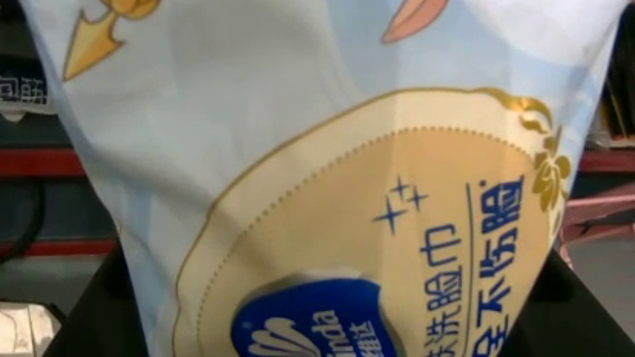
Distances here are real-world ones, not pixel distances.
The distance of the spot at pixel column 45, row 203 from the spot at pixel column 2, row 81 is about 0.45 metres.
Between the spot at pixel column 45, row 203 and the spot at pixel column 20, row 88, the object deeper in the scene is the spot at pixel column 45, row 203.
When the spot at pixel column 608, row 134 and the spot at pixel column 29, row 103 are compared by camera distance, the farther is the spot at pixel column 608, row 134.
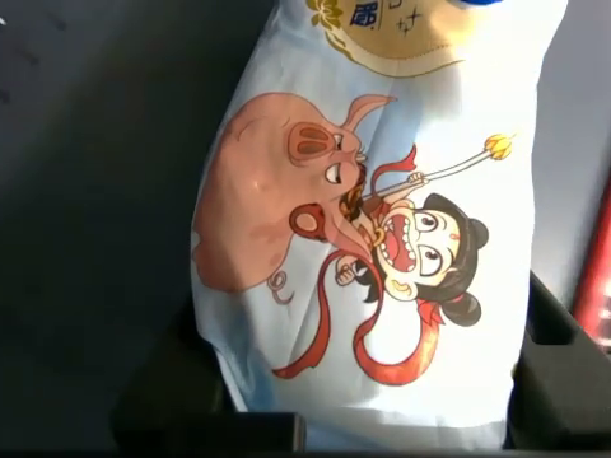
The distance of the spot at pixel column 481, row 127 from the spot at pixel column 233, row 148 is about 0.05 metres.
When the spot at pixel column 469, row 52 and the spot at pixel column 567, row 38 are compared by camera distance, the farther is the spot at pixel column 567, row 38.
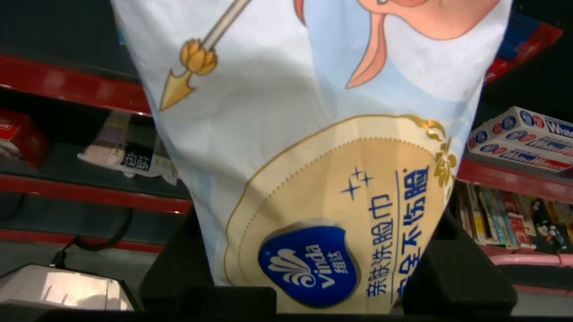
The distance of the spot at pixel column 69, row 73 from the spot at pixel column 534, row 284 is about 1.83 metres.
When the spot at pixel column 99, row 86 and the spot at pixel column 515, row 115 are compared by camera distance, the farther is the spot at pixel column 515, row 115.
